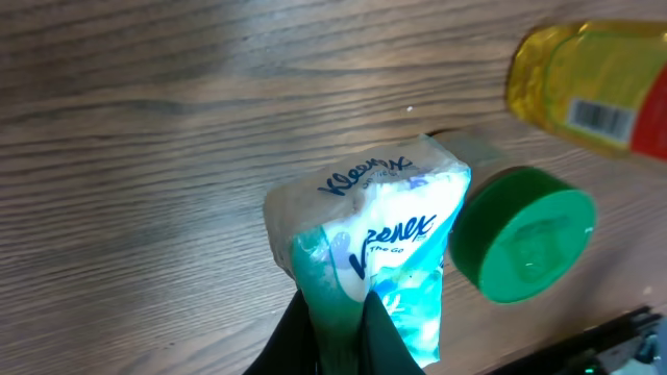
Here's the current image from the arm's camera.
farther item, the point at (x=394, y=197) vs the point at (x=395, y=80) = The point at (x=395, y=80).
distance the point at (x=394, y=197) to the point at (x=43, y=194) = 169 millimeters.
depth to the point at (x=449, y=214) = 82 millimeters.
the point at (x=384, y=74) observed depth = 182 millimeters.
depth to the point at (x=546, y=360) = 399 millimeters.
